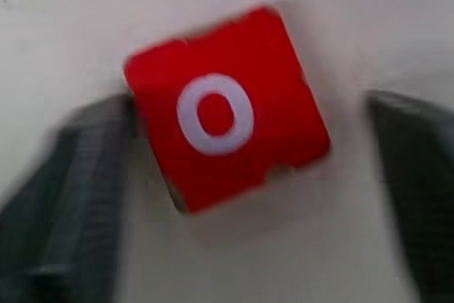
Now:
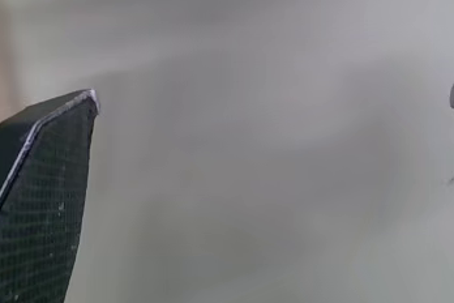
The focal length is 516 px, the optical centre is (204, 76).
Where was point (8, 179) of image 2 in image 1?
on the gripper
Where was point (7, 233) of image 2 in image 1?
on the gripper
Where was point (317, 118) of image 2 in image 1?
out of view
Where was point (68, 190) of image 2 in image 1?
on the gripper
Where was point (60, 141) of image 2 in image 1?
on the gripper
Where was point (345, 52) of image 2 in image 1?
out of view
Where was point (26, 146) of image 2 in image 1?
on the gripper
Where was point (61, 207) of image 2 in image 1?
on the gripper
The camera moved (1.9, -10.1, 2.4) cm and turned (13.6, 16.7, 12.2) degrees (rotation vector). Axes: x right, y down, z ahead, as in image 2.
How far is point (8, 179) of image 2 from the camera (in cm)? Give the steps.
Match in image 1: it moves with the camera, so can't triangulate
Depth ≈ 6.5 cm
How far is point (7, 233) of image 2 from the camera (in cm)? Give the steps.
Match in image 1: it moves with the camera, so can't triangulate
Depth ≈ 6.2 cm
